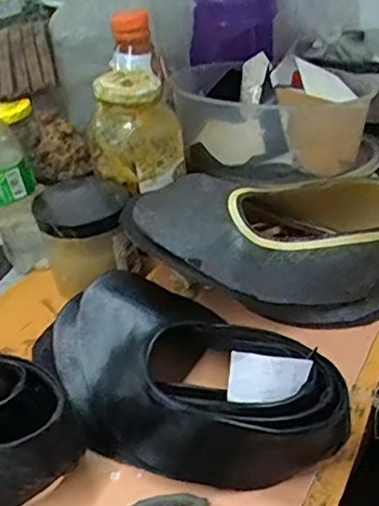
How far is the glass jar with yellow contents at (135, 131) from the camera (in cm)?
59.7
